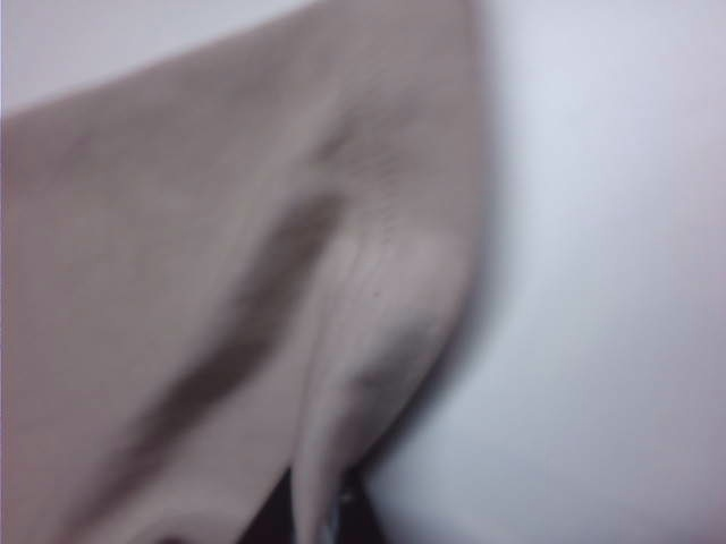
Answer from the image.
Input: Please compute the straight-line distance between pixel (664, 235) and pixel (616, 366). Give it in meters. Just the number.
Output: 0.024
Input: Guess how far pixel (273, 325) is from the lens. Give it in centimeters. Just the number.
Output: 11.9
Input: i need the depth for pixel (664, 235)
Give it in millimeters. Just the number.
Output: 90
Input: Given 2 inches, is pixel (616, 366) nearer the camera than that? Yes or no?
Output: no
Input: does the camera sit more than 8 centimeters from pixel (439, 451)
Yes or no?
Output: yes
